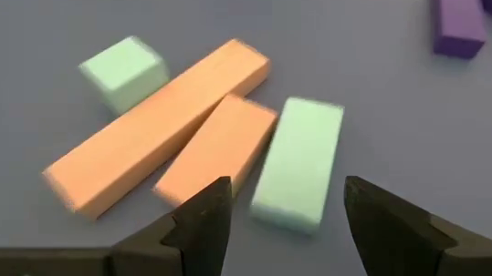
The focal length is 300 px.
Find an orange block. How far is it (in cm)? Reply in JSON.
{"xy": [96, 173], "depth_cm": 13.1}
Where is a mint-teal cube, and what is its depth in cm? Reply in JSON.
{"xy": [126, 70], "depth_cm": 14.6}
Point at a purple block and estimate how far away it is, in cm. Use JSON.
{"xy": [456, 6], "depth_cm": 19.2}
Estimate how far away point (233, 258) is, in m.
0.122
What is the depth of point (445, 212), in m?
0.131
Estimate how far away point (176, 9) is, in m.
0.220
